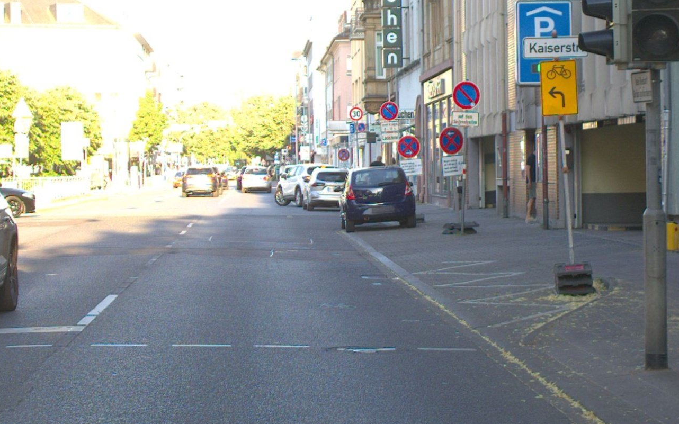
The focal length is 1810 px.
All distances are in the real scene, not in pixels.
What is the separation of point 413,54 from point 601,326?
182 feet

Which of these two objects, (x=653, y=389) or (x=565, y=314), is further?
(x=565, y=314)

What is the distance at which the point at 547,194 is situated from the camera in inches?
1620

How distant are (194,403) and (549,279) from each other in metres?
12.4

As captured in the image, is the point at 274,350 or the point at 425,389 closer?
the point at 425,389

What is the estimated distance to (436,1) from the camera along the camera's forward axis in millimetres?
68535

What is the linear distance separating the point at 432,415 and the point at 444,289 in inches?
451

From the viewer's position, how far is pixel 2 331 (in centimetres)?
1672

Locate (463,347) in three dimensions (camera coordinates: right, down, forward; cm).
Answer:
(107, 116, 1570)

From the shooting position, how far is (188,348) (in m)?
15.2

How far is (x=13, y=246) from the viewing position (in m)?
18.2

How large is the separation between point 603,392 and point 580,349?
2756 mm

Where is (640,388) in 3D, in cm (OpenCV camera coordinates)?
(205, 120, 1243)

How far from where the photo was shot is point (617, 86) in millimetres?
32502

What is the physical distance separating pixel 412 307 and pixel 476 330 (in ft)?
9.04

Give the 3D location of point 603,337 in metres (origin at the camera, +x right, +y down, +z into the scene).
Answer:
(2.30, 1.09, 15.87)

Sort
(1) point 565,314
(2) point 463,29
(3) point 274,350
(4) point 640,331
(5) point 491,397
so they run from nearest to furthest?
(5) point 491,397 → (3) point 274,350 → (4) point 640,331 → (1) point 565,314 → (2) point 463,29

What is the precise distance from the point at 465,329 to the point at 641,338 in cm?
236

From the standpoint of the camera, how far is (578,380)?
43.5 ft

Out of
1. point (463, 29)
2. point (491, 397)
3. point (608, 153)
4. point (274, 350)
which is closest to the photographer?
point (491, 397)

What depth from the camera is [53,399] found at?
11.9 meters

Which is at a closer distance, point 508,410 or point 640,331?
point 508,410

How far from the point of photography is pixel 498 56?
1957 inches
